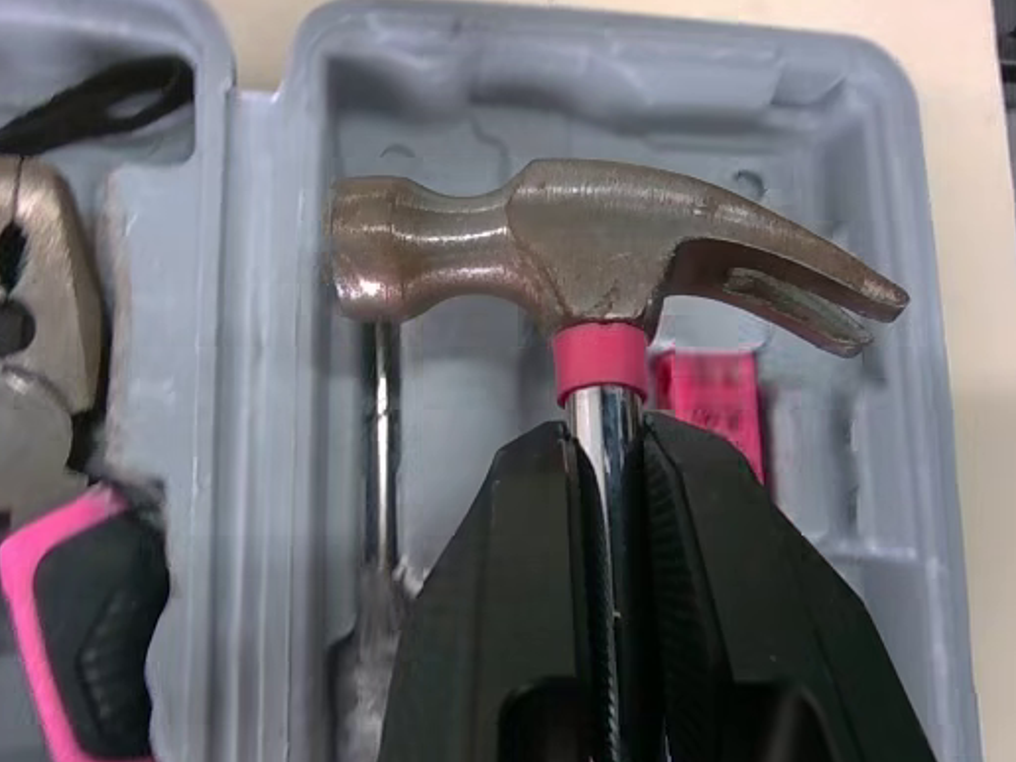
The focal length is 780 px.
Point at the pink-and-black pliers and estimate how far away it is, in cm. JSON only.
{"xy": [12, 343], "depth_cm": 11.6}
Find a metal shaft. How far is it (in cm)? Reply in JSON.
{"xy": [603, 416], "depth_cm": 9.5}
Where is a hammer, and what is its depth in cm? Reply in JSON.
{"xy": [581, 241], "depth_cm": 9.9}
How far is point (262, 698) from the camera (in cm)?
10.9
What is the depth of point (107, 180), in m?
0.12
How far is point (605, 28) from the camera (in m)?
0.13
